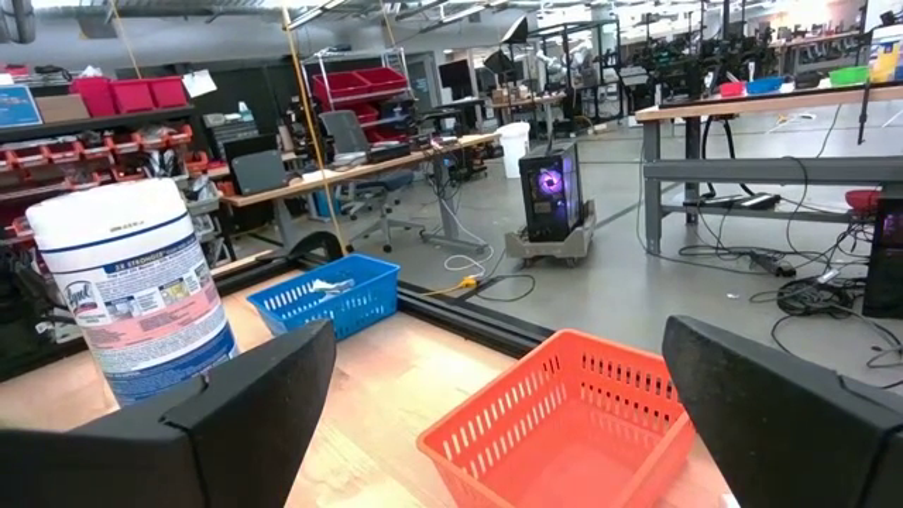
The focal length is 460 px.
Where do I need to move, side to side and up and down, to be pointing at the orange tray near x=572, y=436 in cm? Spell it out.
Right by seven centimetres, down by eighteen centimetres
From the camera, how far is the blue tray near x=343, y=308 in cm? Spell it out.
Fifty centimetres
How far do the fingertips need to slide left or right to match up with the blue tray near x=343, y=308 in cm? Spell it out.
Left by thirteen centimetres
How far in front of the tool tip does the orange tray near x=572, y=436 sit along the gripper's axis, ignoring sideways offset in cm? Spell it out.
Sixteen centimetres
